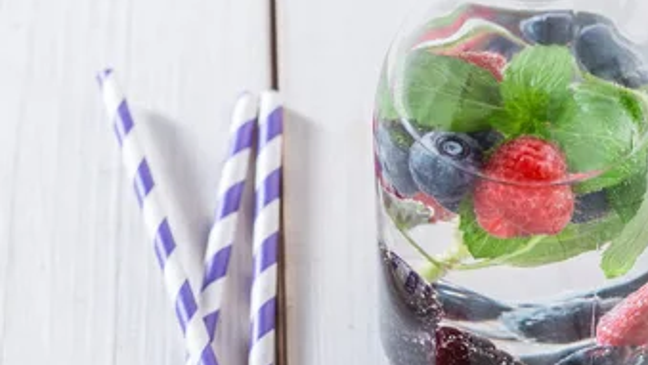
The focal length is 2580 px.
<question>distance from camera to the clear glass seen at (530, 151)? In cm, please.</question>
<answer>55.4 cm</answer>
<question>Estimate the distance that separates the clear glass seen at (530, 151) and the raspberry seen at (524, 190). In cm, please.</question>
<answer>0.8 cm</answer>
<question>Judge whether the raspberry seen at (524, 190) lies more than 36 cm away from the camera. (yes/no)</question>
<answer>Yes</answer>
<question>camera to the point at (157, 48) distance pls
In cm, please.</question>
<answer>68.0 cm</answer>
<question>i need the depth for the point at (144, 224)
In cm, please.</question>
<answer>65.5 cm</answer>
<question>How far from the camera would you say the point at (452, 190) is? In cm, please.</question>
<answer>56.1 cm</answer>
